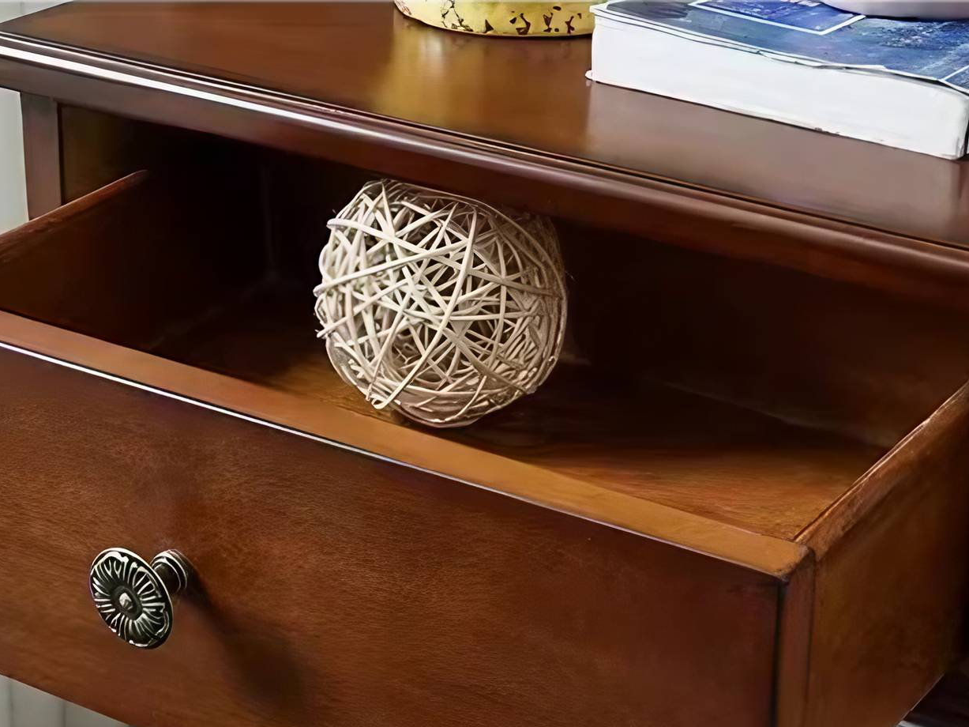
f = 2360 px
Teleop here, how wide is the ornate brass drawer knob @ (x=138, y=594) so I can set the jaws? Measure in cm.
The physical width of the ornate brass drawer knob @ (x=138, y=594) comes out to 3.4cm.
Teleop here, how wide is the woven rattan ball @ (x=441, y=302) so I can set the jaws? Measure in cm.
The physical width of the woven rattan ball @ (x=441, y=302) comes out to 9.2cm.
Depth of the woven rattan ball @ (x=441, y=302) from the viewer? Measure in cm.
The woven rattan ball @ (x=441, y=302) has a depth from the camera of 83.4cm.
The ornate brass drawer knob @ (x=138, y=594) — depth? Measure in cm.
The z-distance from the camera to the ornate brass drawer knob @ (x=138, y=594) is 77.6cm.
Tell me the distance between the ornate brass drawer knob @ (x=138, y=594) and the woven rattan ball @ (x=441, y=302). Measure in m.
A straight line from the ornate brass drawer knob @ (x=138, y=594) to the woven rattan ball @ (x=441, y=302) would be 0.155m long.
